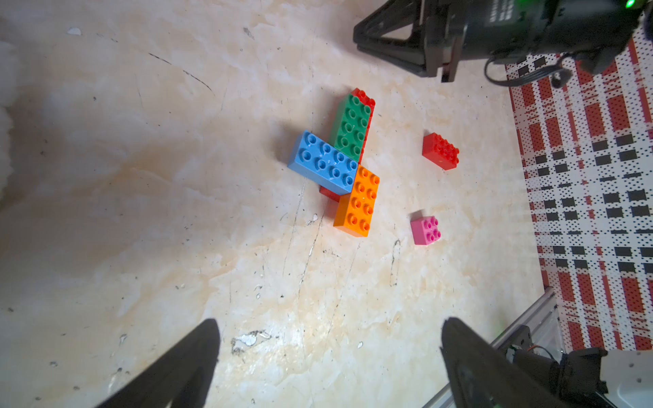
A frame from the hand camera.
Toward the small pink studded square brick located at (427, 234): must the blue brick located at (318, 160) shift left or right in the frame?
right
The blue brick located at (318, 160) stays put; to reach it, must the small pink studded square brick located at (427, 234) move farther from the camera or closer to it?
closer
Is the gap between the gripper fingertips and the green brick located at (352, 116) larger than 20 inches, measured in a straight line? (Y/N)
N
Is 9 inches forward too far, in the sense that the gripper's fingertips would go past the orange brick located at (354, 211)? (Y/N)
Y
Going by the picture alone, is the blue brick located at (318, 160) up or down from the small pink studded square brick located at (427, 234)? One word.
up
